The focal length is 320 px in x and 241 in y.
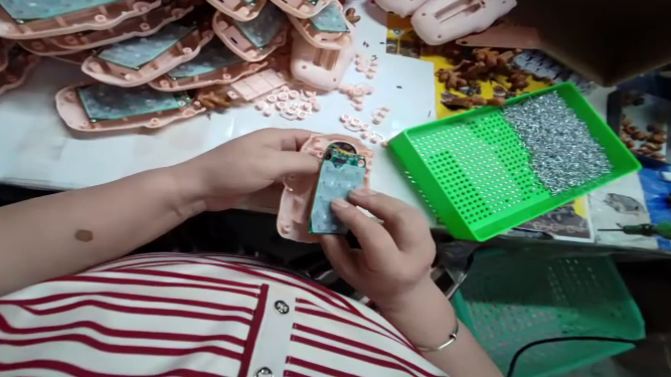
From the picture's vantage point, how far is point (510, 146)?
0.381m

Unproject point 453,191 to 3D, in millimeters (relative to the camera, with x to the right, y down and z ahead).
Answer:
(114, 2, 342)

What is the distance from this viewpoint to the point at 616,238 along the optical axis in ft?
1.383

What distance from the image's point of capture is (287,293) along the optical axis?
0.221 meters

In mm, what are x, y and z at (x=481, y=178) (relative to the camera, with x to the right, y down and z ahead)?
(147, -15, 358)

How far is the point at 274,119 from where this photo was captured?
30.6cm

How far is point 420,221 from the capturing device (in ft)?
0.780

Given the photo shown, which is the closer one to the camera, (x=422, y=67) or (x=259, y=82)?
(x=259, y=82)

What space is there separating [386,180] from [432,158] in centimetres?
5.5

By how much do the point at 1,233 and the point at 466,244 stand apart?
0.498m

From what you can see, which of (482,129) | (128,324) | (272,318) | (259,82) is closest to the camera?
(128,324)

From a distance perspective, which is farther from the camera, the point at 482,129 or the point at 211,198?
the point at 482,129

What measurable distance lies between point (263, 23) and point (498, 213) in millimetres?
328

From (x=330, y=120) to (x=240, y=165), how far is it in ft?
0.488

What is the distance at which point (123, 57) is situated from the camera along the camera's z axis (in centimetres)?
21.6

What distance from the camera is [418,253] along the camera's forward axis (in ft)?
0.769

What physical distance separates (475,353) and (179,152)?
332mm

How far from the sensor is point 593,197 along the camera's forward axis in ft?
1.387

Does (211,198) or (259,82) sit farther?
(259,82)

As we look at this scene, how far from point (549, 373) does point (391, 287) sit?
1.895ft

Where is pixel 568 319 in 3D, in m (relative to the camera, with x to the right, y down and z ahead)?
(0.462, 0.348, 0.766)

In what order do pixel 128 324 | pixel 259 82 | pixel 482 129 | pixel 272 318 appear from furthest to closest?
pixel 482 129, pixel 259 82, pixel 272 318, pixel 128 324

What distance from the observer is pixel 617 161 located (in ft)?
1.344
